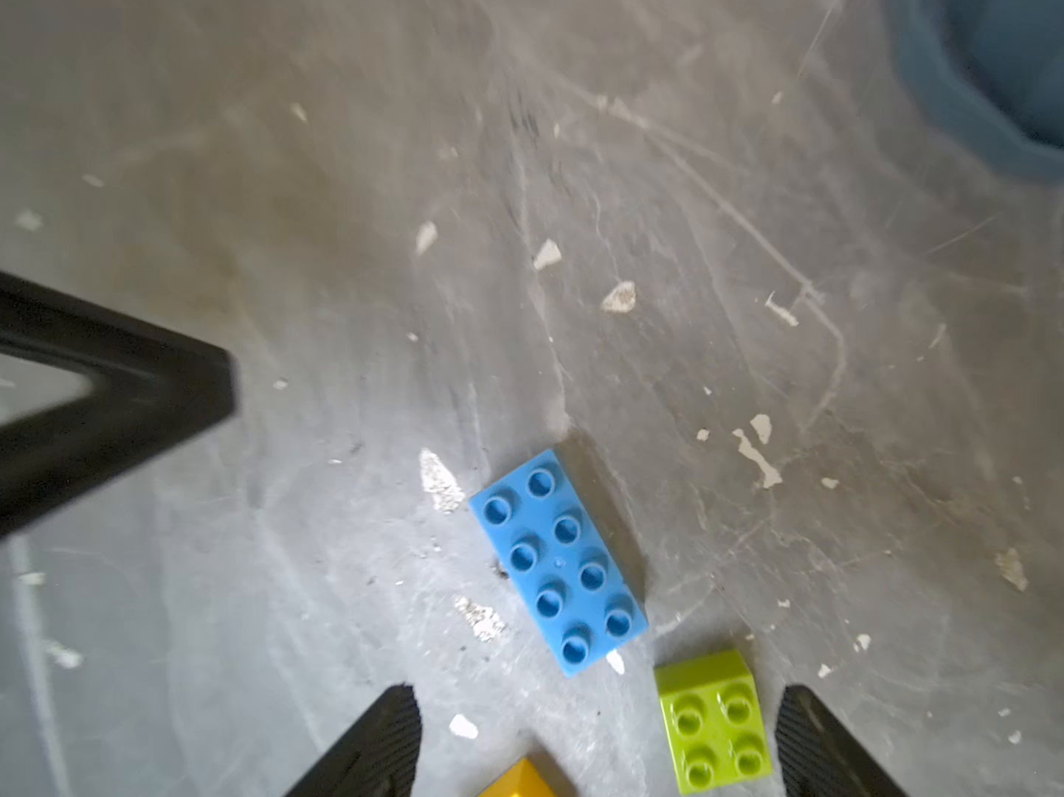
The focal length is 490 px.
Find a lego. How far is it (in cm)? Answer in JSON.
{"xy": [530, 511], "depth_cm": 15.7}
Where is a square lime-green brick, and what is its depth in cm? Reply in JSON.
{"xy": [707, 692], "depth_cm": 15.9}
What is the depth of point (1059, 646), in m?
0.180
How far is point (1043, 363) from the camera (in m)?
0.178
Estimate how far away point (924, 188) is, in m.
0.176
